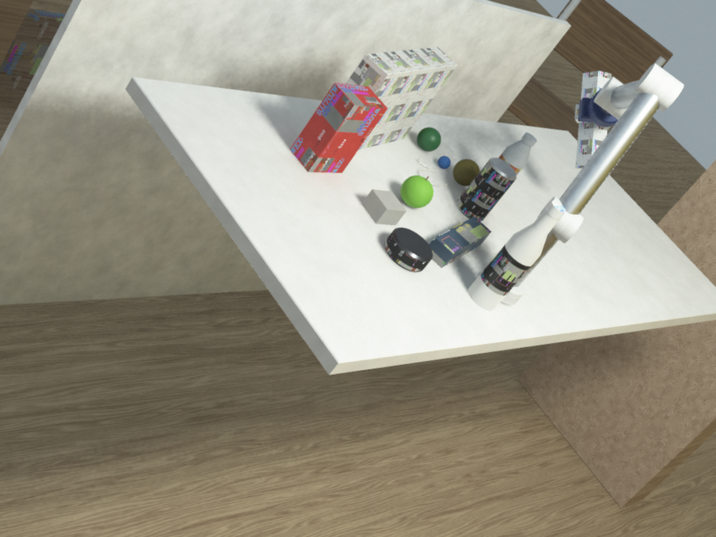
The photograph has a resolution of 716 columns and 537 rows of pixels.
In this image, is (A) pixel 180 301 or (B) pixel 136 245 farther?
(A) pixel 180 301

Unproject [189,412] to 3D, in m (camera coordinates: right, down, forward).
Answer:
(-0.387, 0.332, 2.711)

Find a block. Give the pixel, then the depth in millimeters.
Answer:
(383, 207), 2114 millimeters

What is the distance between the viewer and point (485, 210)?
235.8 cm

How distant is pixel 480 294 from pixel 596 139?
0.60 m

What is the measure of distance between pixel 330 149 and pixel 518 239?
1.225 feet

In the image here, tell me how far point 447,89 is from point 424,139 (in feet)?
1.95

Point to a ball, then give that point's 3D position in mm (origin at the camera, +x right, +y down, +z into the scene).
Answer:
[444,162], at (180, -222, 2461)

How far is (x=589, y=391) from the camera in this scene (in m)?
3.51

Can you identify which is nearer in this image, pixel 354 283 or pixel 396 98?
pixel 354 283

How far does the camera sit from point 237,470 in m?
2.66

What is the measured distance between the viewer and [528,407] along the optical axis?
11.780ft

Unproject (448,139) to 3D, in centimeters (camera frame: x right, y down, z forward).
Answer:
(20.2, -28.7, 262.1)

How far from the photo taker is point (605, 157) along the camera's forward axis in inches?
81.86

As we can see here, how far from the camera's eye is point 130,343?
277.5 cm

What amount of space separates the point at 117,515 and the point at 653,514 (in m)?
1.82

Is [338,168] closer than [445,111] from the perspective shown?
Yes

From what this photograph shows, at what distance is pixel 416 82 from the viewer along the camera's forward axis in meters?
2.28

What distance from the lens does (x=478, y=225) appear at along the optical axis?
7.463 ft
